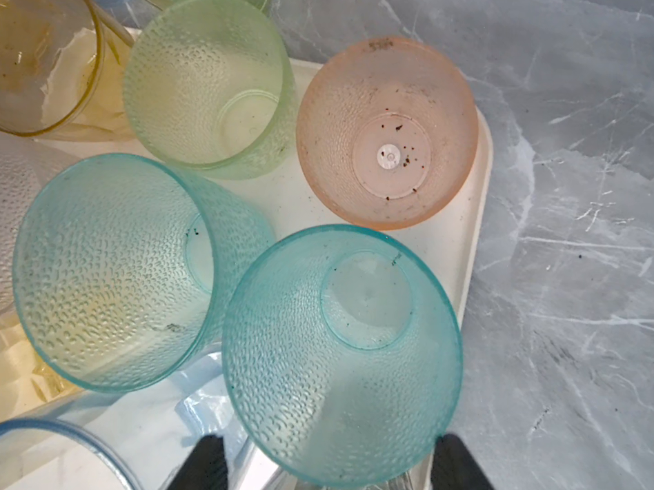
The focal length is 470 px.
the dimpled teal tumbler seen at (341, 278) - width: 0.078 metres
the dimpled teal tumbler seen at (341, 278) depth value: 0.153 metres
